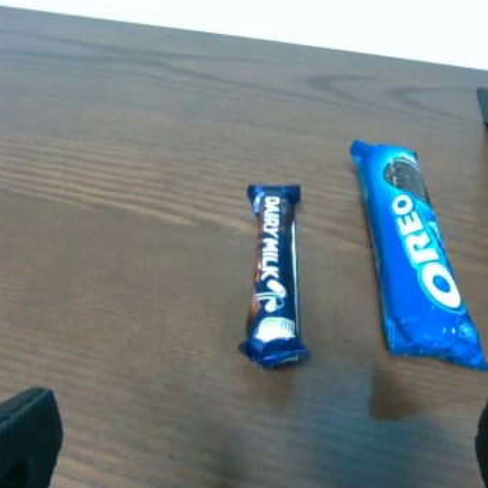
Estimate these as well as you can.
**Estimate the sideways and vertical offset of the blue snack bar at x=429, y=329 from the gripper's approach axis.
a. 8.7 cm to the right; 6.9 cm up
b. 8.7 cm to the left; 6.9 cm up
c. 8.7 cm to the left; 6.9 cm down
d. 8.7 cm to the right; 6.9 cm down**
d. 8.7 cm to the right; 6.9 cm down

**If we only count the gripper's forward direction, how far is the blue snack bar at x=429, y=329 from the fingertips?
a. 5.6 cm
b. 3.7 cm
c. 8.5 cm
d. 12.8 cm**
d. 12.8 cm

